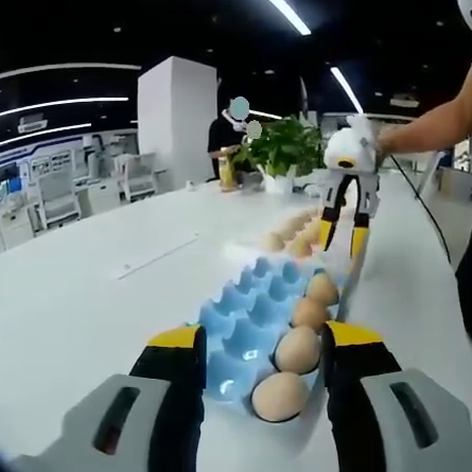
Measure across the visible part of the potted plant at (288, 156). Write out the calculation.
Real span ~ 25.1 cm
Opposite edges: (262, 131), (306, 173)
Apparent span = sqrt((306 - 262)**2 + (173 - 131)**2) = 61 px
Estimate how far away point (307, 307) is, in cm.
21.4
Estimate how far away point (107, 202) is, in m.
2.05
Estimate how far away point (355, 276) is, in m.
0.34
